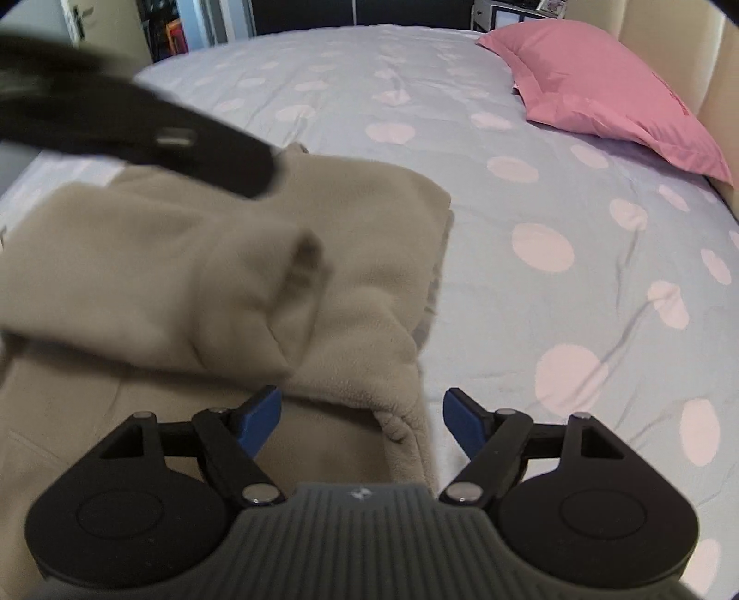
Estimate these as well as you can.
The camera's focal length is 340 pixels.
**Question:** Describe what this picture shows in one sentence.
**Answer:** A beige garment lies partly folded on a bed with a polka-dot cover and a pink pillow, with black gripper parts visible in the foreground.

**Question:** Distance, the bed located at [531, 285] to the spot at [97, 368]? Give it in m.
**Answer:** roughly 0.402 m

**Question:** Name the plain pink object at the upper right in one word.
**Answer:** Pillow

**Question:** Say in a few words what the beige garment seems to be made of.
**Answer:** Soft fleece-like fabric

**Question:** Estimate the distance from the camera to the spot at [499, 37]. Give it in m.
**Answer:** roughly 0.724 m

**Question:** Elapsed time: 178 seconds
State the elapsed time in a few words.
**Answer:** 178 seconds

